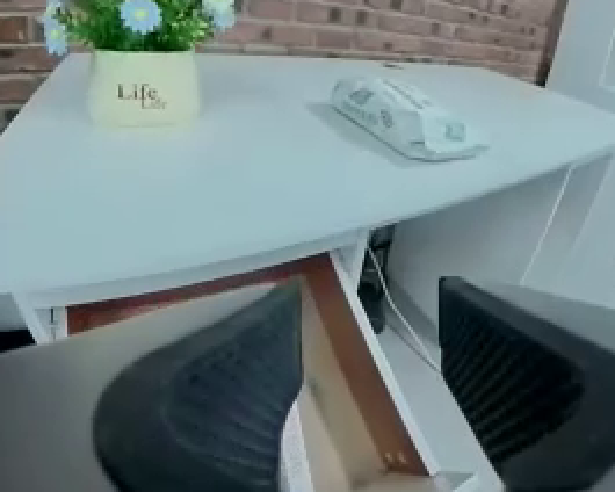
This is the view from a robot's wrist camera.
Depth of the drawer at [356, 409] from the viewer? Use mm.
Answer: 426 millimetres.
I'd like the distance from the camera to the spot at [114, 242]. Use mm.
Answer: 214 millimetres.
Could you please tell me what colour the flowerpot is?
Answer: The flowerpot is pale yellow.
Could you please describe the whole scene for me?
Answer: A desk with a smooth, pale top stands in front of a brick wall, with a potted plant and a soft plastic packet resting on it. Below the desktop, a drawer is pulled open. Two dark, ridged gripper fingers reach in from the bottom of the view.
Depth reading at the spot at [409, 372]? Use mm.
Answer: 980 millimetres.
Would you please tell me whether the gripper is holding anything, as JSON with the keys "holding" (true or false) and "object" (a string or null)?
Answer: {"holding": false, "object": null}
Need to know the nearer one: the spot at [214, 110] or the spot at [409, 70].
Answer: The spot at [214, 110].
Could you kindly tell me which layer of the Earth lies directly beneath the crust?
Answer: The mantle lies directly beneath the Earth's crust.
